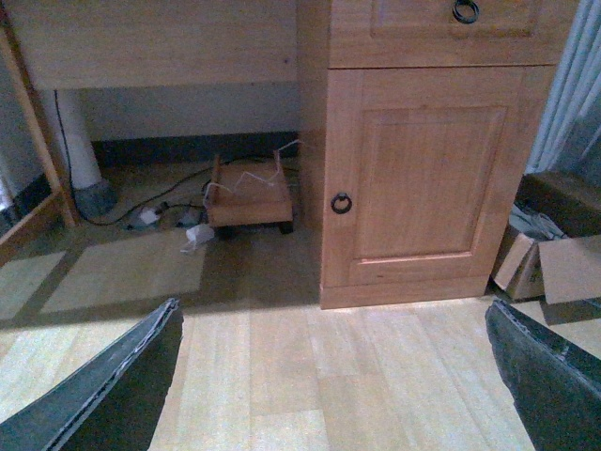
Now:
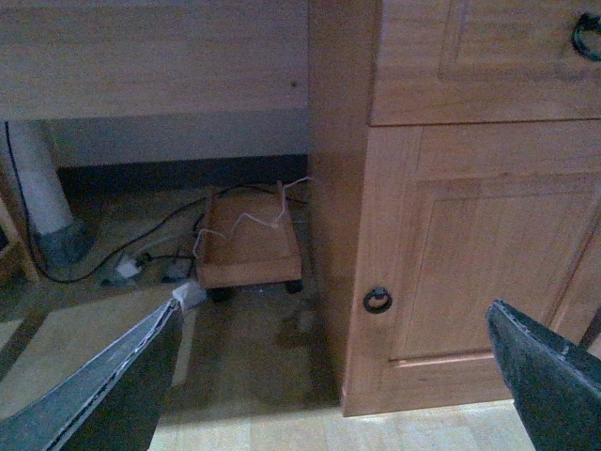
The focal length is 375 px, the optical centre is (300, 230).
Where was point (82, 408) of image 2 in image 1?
on the gripper
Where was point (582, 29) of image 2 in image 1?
moved
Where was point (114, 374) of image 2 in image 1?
on the gripper
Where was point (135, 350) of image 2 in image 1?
on the gripper
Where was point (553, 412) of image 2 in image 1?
on the gripper
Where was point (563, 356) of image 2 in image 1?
on the gripper
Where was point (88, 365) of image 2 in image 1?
on the gripper
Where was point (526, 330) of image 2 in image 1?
on the gripper
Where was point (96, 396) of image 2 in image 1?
on the gripper
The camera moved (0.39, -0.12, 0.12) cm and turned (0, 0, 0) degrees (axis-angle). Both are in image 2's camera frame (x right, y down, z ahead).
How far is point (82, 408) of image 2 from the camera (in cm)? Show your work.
Same point in image 1: it moves with the camera, so can't triangulate
Depth ~ 6.3 cm
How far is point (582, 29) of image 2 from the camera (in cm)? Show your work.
Same point in image 1: it moved, so can't triangulate
Depth ~ 36.2 cm
